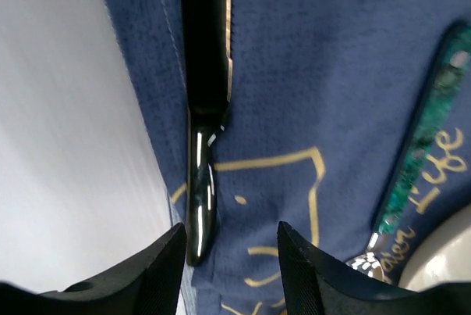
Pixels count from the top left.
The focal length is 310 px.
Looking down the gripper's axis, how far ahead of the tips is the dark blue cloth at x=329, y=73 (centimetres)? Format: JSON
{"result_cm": 3.6}
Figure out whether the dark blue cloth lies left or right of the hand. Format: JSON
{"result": "right"}
